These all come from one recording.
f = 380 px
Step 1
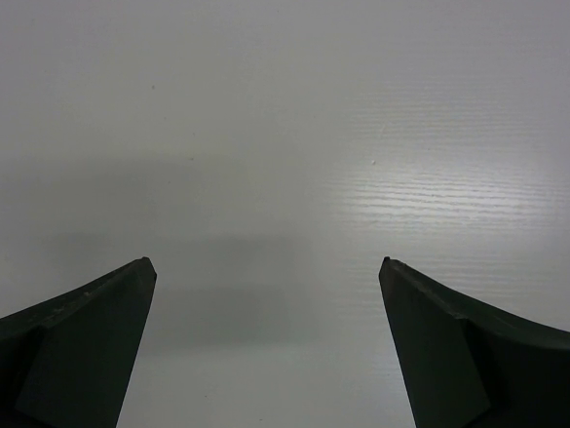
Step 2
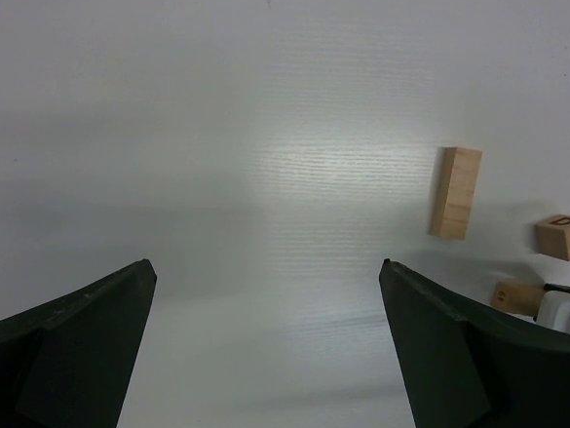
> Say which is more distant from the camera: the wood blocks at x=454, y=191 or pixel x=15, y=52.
That would be the wood blocks at x=454, y=191.
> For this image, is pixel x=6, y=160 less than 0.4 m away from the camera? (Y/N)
Y.
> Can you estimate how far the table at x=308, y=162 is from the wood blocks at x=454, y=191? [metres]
approx 0.124 m
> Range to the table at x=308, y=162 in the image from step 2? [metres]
0.300 m, roughly.
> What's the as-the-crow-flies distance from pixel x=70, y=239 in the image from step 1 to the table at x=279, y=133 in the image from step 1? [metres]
Roughly 0.155 m.
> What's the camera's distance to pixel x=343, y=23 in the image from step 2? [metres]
0.290 m.
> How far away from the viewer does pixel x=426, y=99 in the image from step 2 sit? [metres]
Somewhere near 0.311 m.
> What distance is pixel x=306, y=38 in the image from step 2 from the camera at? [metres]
Roughly 0.287 m.
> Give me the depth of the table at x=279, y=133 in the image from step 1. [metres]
Close to 0.248 m.
